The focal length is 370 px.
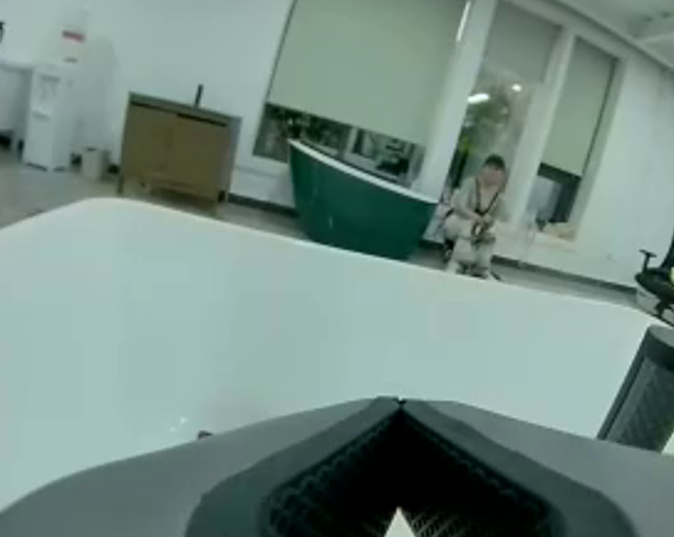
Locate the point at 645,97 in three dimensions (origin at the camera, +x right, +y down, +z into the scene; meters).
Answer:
(3.294, -1.786, 2.925)

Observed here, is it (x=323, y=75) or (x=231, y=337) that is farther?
(x=323, y=75)

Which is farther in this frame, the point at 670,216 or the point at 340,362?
the point at 670,216

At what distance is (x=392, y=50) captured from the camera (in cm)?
286.3

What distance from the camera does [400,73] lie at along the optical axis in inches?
115.51

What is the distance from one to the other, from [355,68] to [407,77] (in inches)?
18.51

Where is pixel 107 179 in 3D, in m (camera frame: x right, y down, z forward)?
(-1.866, -0.670, 2.785)

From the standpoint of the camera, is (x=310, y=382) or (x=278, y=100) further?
(x=278, y=100)

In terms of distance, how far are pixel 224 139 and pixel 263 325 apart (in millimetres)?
2101

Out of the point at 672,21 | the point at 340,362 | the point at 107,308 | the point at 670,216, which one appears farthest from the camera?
the point at 670,216

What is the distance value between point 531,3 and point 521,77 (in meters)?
0.738

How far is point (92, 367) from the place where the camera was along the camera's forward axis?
23.90 inches

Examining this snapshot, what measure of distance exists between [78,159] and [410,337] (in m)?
3.312

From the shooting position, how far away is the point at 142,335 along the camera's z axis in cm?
68.2

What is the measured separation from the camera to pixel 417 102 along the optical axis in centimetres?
304.5

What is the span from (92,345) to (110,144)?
9.785 feet

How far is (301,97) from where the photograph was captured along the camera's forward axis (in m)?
2.973

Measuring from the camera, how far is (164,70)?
8.956 feet

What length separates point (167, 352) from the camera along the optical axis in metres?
0.709

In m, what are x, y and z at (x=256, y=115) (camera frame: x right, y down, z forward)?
(-0.699, -1.266, 2.957)

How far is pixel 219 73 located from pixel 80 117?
4.049 feet

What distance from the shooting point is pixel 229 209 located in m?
2.951

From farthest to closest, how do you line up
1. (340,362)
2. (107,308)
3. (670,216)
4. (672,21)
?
1. (670,216)
2. (672,21)
3. (340,362)
4. (107,308)
